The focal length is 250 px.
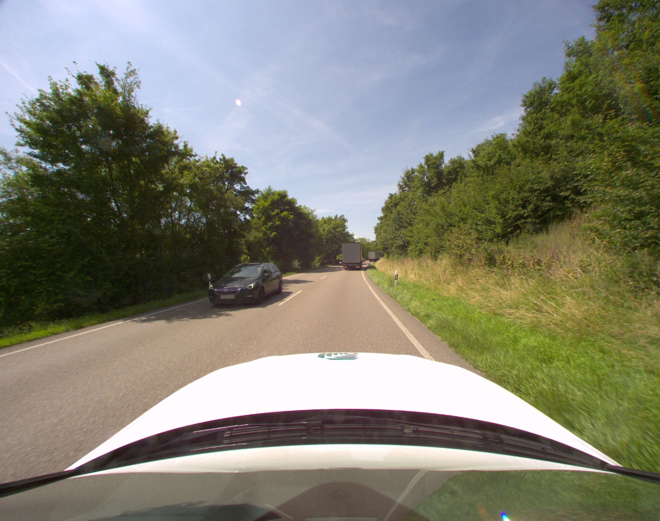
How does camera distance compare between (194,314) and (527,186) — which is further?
(527,186)

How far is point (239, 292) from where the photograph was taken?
916cm

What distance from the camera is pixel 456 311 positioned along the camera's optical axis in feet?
19.7

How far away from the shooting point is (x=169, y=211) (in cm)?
1441

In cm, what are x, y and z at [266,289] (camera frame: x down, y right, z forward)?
(115, -264, 956)

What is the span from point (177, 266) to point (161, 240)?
2155 mm

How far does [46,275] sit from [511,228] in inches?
675

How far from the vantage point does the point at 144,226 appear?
1107cm

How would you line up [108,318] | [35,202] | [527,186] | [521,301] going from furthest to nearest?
[527,186]
[35,202]
[108,318]
[521,301]

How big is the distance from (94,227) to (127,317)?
4.27 meters

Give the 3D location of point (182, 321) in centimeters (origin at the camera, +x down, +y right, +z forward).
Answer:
(161, -398, 646)

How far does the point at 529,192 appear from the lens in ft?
37.6

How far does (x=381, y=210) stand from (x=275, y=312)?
173 feet

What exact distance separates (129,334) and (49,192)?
639cm

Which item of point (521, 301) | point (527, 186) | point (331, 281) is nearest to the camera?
point (521, 301)

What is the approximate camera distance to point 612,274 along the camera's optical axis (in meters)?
5.21

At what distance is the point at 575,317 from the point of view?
14.4 ft

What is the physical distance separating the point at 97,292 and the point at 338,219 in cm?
6968

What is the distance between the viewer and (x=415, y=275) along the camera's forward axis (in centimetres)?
1490

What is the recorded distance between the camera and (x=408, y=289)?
10696 mm

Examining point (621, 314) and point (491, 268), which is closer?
point (621, 314)

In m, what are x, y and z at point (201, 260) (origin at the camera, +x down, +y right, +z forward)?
(0.11, -8.27, 15.33)

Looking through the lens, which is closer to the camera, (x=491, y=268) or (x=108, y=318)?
(x=108, y=318)
